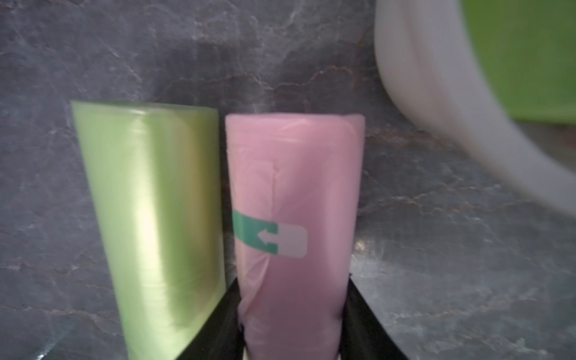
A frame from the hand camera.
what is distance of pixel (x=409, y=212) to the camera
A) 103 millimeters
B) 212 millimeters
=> A) 103 millimeters
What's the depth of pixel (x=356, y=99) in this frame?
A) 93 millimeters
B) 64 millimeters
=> A) 93 millimeters
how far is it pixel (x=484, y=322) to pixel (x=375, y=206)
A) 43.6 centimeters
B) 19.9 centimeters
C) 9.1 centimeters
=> C) 9.1 centimeters
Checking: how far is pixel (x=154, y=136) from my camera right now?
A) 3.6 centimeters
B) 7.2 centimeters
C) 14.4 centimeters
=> B) 7.2 centimeters
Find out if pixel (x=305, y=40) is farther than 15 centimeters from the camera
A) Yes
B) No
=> B) No
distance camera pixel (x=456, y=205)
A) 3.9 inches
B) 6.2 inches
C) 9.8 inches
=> A) 3.9 inches
